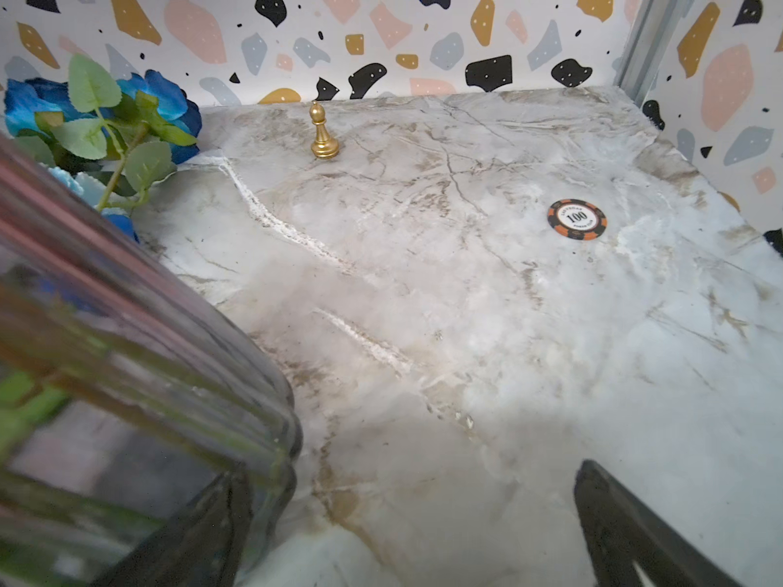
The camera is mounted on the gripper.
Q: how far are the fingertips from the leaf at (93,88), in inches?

13.7 inches

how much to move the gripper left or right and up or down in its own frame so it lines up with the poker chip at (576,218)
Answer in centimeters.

11.3 centimeters right and 2.6 centimeters up

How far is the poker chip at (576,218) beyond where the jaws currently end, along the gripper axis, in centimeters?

17.0 centimeters

